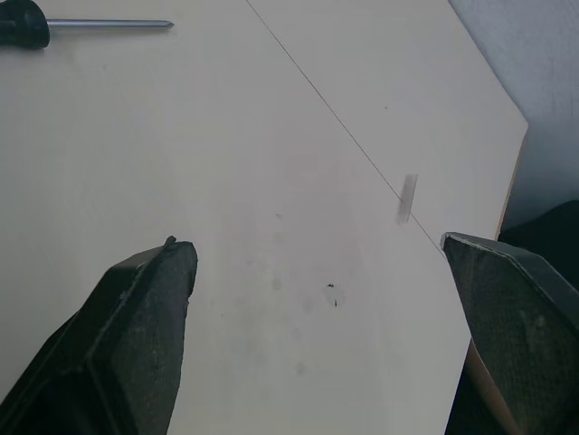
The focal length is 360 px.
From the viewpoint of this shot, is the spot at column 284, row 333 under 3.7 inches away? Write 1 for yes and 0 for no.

0

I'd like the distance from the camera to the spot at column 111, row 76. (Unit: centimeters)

19.4 centimeters.

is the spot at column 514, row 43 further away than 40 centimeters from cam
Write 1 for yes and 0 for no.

1

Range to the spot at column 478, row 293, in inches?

3.3 inches.

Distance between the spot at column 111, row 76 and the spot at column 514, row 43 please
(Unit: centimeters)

63.7 centimeters.

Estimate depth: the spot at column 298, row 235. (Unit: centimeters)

23.7 centimeters.

